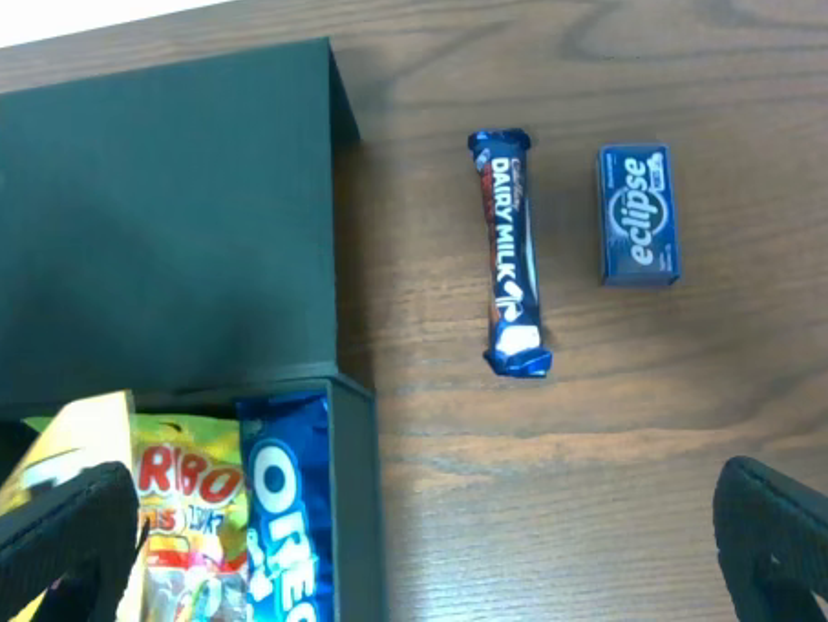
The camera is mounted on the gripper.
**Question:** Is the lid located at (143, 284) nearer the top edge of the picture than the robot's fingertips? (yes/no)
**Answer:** yes

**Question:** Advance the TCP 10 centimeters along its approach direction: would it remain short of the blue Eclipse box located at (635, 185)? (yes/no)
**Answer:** yes

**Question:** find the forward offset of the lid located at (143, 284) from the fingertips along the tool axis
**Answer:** 18.8 centimeters

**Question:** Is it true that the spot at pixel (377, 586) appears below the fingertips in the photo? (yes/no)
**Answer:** yes

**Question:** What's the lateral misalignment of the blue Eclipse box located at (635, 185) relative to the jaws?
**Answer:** right by 11.8 centimeters

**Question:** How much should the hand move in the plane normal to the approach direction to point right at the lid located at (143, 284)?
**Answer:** left by 13.4 centimeters and down by 4.5 centimeters

